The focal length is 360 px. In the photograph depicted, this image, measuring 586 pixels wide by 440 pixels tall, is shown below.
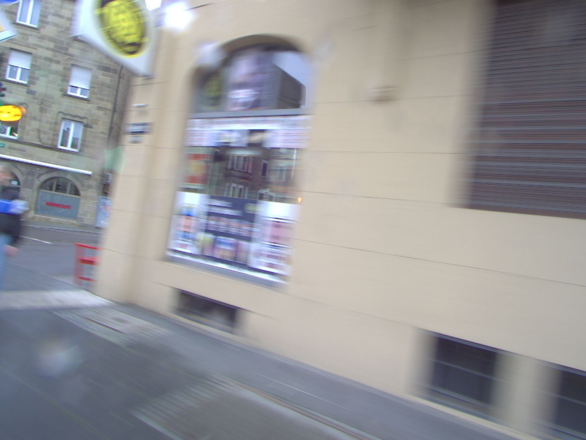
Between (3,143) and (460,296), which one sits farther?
(3,143)

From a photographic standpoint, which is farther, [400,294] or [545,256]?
[400,294]

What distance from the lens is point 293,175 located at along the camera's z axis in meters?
4.54

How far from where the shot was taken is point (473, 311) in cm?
327

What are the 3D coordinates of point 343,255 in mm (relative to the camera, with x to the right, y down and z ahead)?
(532, 363, 3873)

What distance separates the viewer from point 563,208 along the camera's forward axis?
10.3ft

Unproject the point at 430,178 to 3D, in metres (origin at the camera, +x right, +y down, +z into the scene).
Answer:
(1.33, -0.38, 3.59)

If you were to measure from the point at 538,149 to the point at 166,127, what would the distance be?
4.65 m

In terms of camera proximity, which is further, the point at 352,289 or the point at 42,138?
the point at 42,138

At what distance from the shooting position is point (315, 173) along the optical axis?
163 inches

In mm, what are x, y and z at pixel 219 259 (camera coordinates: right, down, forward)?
(-1008, 516, 4856)

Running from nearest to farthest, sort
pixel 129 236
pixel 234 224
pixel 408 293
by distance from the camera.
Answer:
pixel 408 293 → pixel 234 224 → pixel 129 236

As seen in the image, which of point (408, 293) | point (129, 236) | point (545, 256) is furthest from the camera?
point (129, 236)

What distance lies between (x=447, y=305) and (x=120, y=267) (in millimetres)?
4416

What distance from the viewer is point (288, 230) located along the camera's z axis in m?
4.39

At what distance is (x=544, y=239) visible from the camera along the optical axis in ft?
10.2

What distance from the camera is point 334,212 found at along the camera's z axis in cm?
397

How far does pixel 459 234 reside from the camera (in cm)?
340

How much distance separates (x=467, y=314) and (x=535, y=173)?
1.31 metres

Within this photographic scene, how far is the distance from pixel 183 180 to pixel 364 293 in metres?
3.19

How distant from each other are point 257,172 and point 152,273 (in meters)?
4.98

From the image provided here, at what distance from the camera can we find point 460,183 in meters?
3.45

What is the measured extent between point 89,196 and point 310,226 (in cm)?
2352
